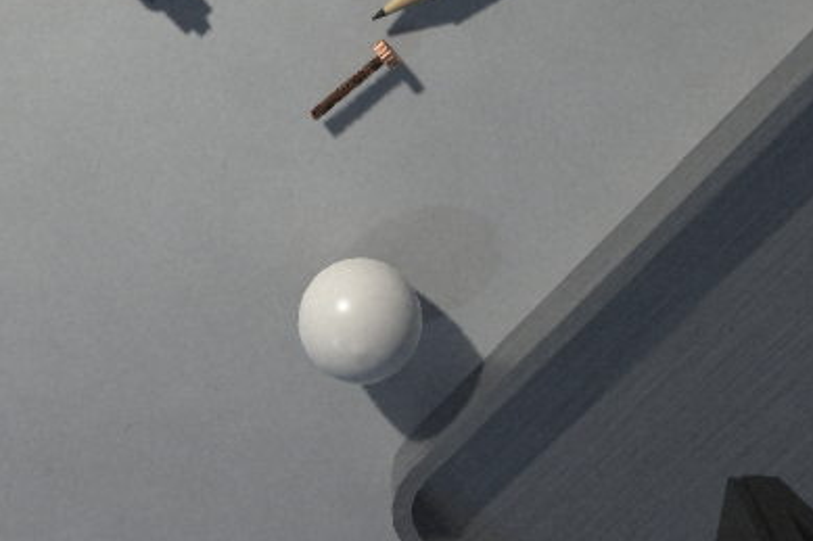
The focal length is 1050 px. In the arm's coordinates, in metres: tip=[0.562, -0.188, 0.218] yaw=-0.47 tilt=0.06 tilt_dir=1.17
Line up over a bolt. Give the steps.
Bolt: pixel (347, 86)
Going straight down, the gripper lands at: (363, 85)
Offset right in the image ≈ -0.005 m
Offset up in the image ≈ 0.001 m
Image right, in the arm's axes = (cos(yaw), sin(yaw)) = (cos(-0.47), sin(-0.47)) = (0.892, -0.453)
Image up, in the arm's axes = (-sin(yaw), cos(yaw)) = (0.453, 0.892)
Move = offset right × image right + offset up × image up = -0.005 × (0.892, -0.453) + 0.001 × (0.453, 0.892) = (-0.004, 0.003) m
Target = tip + move = (0.562, -0.188) + (-0.004, 0.003) = (0.558, -0.185) m
Length of the move = √((-0.004)² + 0.003²) = 0.005 m
Lined up before the move (within 0.02 m)? 0.005 < 0.02, so yes
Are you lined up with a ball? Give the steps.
Ball: pixel (360, 320)
Going straight down, the gripper lands at: (363, 85)
Offset right in the image ≈ 0.001 m
Offset up in the image ≈ -0.064 m
Image right, in the arm's axes = (cos(yaw), sin(yaw)) = (cos(-0.47), sin(-0.47)) = (0.892, -0.453)
Image up, in the arm's axes = (-sin(yaw), cos(yaw)) = (0.453, 0.892)
Move = offset right × image right + offset up × image up = 0.001 × (0.892, -0.453) + (-0.064) × (0.453, 0.892) = (-0.028, -0.058) m
Target = tip + move = (0.562, -0.188) + (-0.028, -0.058) = (0.534, -0.246) m
Length of the move = √((-0.028)² + (-0.058)²) = 0.064 m
Lined up (within 0.02 m)? 0.064 ≥ 0.02, so no
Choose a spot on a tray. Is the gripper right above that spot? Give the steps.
Tray: pixel (774, 328)
Going straight down, the gripper lands at: (363, 85)
Offset right in the image ≈ 0.141 m
Offset up in the image ≈ -0.081 m
Image right, in the arm's axes = (cos(yaw), sin(yaw)) = (cos(-0.47), sin(-0.47)) = (0.892, -0.453)
Image up, in the arm's axes = (-sin(yaw), cos(yaw)) = (0.453, 0.892)
Move = offset right × image right + offset up × image up = 0.141 × (0.892, -0.453) + (-0.081) × (0.453, 0.892) = (0.089, -0.136) m
Target = tip + move = (0.562, -0.188) + (0.089, -0.136) = (0.651, -0.324) m
Length of the move = √(0.089² + (-0.136)²) = 0.163 m
Lined up (within 0.02 m)? 0.163 ≥ 0.02, so no
